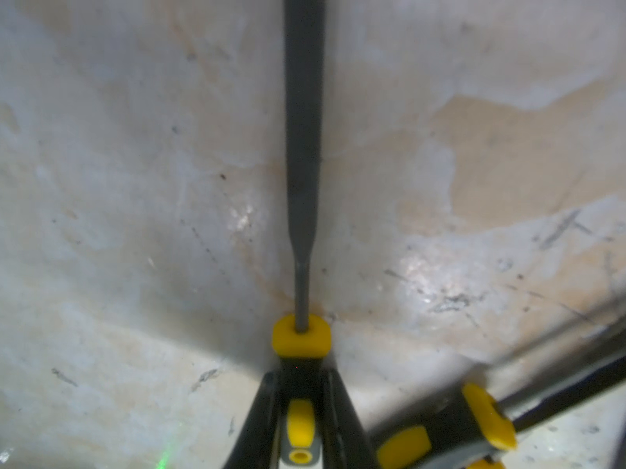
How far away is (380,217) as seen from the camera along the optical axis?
0.067 metres

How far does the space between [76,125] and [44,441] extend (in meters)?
0.171

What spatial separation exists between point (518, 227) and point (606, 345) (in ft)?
0.150

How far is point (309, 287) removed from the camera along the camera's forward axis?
0.076 m

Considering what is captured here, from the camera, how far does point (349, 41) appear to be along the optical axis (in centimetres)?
5.2

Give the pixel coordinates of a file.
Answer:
[303, 163]

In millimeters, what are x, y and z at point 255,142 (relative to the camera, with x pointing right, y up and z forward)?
(-14, 20, 62)

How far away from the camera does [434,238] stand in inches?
2.68

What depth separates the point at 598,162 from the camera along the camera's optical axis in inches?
2.26

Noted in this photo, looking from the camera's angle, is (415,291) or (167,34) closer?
(167,34)

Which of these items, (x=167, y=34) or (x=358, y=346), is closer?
(x=167, y=34)

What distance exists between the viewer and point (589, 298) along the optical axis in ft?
0.234

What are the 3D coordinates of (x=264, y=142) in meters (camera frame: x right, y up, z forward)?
(-0.012, 0.020, 0.062)

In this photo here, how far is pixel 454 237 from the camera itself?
6.7 centimetres

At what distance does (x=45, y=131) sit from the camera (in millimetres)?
65

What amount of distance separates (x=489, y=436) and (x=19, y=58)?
15.2 centimetres

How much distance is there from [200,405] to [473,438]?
100 mm
